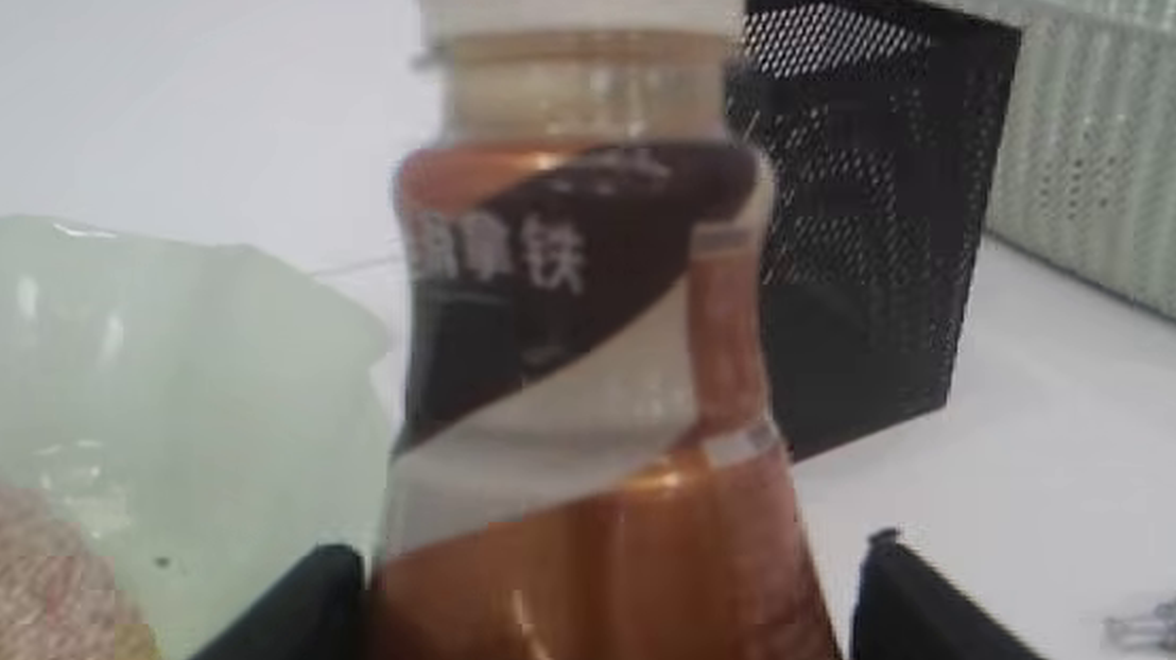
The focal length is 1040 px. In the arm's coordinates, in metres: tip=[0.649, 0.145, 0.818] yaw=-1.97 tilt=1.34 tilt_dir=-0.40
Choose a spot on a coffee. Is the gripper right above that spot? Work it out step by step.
Coffee: at (591, 514)
Spot straight below the gripper: (610, 626)
Offset right in the picture ≈ -0.002 m
Offset up in the picture ≈ -0.017 m, after correcting for the viewing angle (in raw pixels, the point is above the landing spot)
Picture right, in the arm's axes = (cos(yaw), sin(yaw)) = (cos(-1.97), sin(-1.97)) = (-0.389, -0.921)
Picture up, in the arm's axes = (-sin(yaw), cos(yaw)) = (0.921, -0.389)
Move = offset right · picture right + offset up · picture up = -0.002 · (-0.389, -0.921) + (-0.017) · (0.921, -0.389) = (-0.015, 0.008) m
Target = tip + move = (0.649, 0.145) + (-0.015, 0.008) = (0.634, 0.153) m
Distance to move = √((-0.015)² + 0.008²) = 0.017 m
Lined up (within 0.02 m)? 0.017 < 0.02, so yes
